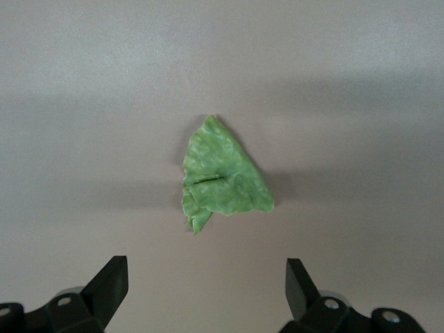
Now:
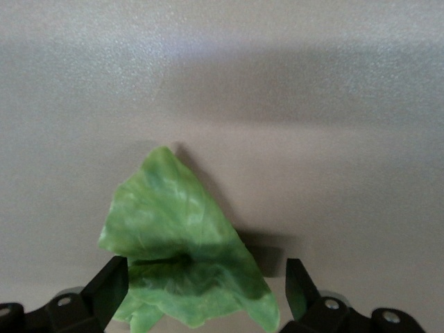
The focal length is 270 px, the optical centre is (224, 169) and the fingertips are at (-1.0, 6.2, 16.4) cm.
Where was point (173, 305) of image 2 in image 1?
[217, 202]
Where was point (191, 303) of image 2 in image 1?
[227, 199]
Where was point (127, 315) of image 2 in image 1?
[191, 215]
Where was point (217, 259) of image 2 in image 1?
[240, 171]
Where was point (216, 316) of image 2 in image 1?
[239, 211]
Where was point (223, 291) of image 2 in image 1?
[243, 192]
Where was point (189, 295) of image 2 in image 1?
[226, 194]
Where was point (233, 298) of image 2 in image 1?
[249, 197]
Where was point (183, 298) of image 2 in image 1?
[222, 196]
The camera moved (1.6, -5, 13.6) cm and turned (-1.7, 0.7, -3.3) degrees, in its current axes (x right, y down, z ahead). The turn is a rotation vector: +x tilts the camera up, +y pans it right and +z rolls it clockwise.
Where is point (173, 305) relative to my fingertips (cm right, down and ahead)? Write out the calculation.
Match in image 1: (217, 202)
Lens distortion: small
Without the rotation = (217, 202) rotated by (1.7, -0.7, 3.3) degrees = (212, 193)
Disparity in y = 193 − 305 = -112 px
Pixels from centre = 193 − 169 = 24 px
Depth = (focal length × move down − pixels from centre × move ahead) ÷ disparity = (270 × (-5) − 24 × 13.6) ÷ (-112) = (-1350 − 326.4) ÷ (-112) = -1676.4 ÷ (-112) = 15.0 cm
Right of the camera = (x − centre x) × depth ÷ focal length = (173 − 224) × 15.0 ÷ 270 = -2.8 cm
Down from the camera = (y − centre y) × depth ÷ focal length = (305 − 169) × 15.0 ÷ 270 = 7.6 cm
From the fingertips = (right, down, depth) − fingertips = (-2.8, 7.6, 15.0) − (-1.0, 6.2, 16.4) = (-1.8, 1.4, -1.4) cm
Between the fingers? maybe
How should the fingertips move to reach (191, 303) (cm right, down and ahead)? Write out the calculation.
Match in image 1: (227, 199)
Lens distortion: small
Without the rotation = (227, 199) rotated by (1.7, -0.7, 3.3) degrees = (222, 191)
Disparity in y = 191 − 303 = -112 px
Pixels from centre = 191 − 169 = 22 px
Depth = (focal length × move down − pixels from centre × move ahead) ÷ disparity = (270 × (-5) − 22 × 13.6) ÷ (-112) = (-1350 − 299.2) ÷ (-112) = -1649.2 ÷ (-112) = 14.7 cm
Right of the camera = (x − centre x) × depth ÷ focal length = (191 − 224) × 14.7 ÷ 270 = -1.8 cm
Down from the camera = (y − centre y) × depth ÷ focal length = (303 − 169) × 14.7 ÷ 270 = 7.3 cm
From the fingertips = (right, down, depth) − fingertips = (-1.8, 7.3, 14.7) − (-1.0, 6.2, 16.4) = (-0.8, 1.1, -1.7) cm
Between the fingers? yes
